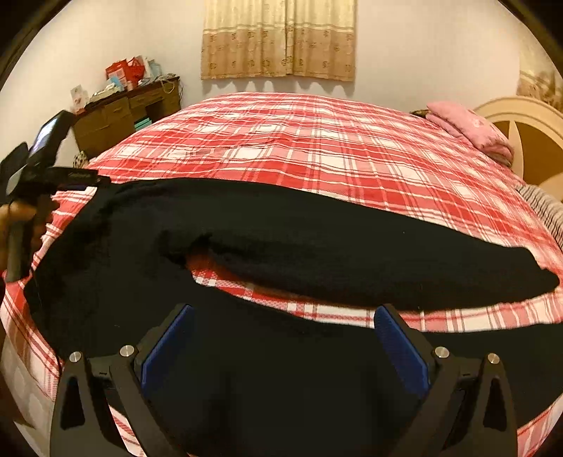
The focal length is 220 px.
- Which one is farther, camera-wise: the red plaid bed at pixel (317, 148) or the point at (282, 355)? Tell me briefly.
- The red plaid bed at pixel (317, 148) is further away.
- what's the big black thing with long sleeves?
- a long-sleeved shirt
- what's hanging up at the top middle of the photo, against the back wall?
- a patterned curtain
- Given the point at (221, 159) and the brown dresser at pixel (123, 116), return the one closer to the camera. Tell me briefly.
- It's the point at (221, 159).
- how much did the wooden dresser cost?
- can't tell from the photo
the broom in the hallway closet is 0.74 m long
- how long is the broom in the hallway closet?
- the broom in the hallway closet is 0.74 m long.
